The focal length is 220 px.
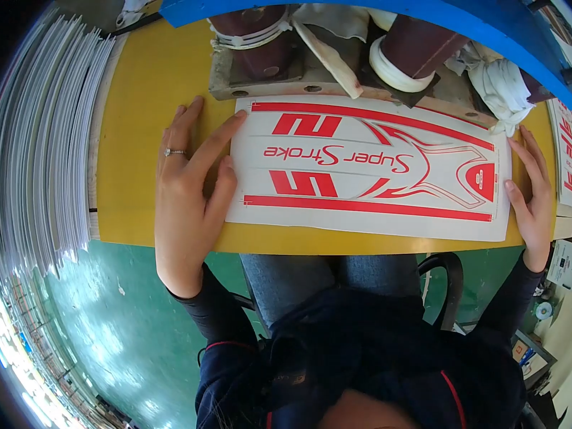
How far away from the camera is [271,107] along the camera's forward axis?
183 mm

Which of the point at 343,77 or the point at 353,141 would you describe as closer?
the point at 343,77

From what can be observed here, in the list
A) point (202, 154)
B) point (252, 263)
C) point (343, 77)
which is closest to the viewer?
point (343, 77)

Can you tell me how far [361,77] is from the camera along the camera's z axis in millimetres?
133

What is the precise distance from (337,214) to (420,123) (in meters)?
0.123

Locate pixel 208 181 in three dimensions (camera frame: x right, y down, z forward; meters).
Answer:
(-0.068, -0.028, 0.181)

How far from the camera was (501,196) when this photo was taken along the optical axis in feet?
0.530

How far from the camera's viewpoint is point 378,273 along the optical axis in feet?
1.272

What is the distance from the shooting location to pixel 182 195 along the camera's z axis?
0.156 meters

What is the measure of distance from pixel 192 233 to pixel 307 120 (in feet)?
0.447

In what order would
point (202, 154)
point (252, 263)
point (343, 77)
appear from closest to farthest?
point (343, 77), point (202, 154), point (252, 263)

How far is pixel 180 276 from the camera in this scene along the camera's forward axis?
0.580 feet

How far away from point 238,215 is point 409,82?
6.84 inches

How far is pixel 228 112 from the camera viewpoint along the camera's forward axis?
19.4 cm

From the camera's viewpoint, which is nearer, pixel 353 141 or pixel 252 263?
pixel 353 141

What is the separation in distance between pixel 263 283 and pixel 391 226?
321 mm

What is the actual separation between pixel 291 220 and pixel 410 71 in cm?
15.2

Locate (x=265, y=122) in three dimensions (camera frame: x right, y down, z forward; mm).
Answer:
(-19, -82, 184)

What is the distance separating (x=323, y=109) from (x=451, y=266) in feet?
1.384

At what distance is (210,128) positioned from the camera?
195 mm

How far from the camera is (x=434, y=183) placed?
6.83 inches

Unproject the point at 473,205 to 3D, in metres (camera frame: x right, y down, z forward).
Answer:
(0.196, -0.012, 0.169)
